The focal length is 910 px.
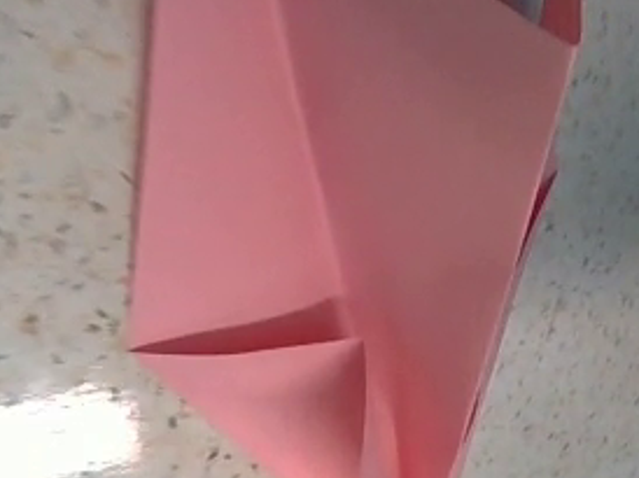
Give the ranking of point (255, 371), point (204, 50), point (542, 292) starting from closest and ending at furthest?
point (204, 50)
point (255, 371)
point (542, 292)

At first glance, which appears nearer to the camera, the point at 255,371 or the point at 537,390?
the point at 255,371

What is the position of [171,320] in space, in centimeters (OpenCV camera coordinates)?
(-3.0, 1.7, 18.7)

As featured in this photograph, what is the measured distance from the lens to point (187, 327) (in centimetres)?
19.0

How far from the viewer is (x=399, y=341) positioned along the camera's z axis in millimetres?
208

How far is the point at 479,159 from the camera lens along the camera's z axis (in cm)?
16.6

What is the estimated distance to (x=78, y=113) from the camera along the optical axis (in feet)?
0.532

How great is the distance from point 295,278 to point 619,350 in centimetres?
15.7

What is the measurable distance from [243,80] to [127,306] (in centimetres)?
5.0

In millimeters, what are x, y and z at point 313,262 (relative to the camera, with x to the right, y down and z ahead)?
(-1, 5, 207)

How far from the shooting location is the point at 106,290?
0.176m

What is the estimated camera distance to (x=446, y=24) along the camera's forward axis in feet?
0.521

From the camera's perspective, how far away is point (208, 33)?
0.572ft

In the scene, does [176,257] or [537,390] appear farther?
[537,390]

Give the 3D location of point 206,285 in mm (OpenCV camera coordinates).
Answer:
(-23, 10, 190)

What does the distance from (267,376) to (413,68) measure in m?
0.077

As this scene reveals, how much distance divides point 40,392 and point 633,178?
0.649 ft

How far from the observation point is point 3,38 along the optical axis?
0.151 metres

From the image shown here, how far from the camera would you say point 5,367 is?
0.547 ft

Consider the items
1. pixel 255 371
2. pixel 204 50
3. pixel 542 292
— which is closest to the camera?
pixel 204 50

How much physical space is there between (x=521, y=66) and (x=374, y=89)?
3.4 cm

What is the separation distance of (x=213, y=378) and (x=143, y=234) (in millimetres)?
38
